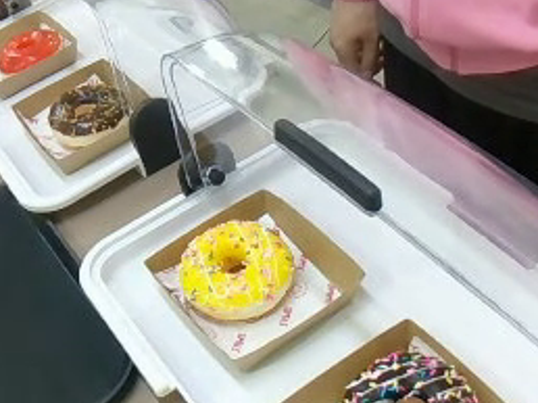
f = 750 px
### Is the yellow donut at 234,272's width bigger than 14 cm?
No.

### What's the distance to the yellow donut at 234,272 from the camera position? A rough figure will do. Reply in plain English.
62 cm or so.

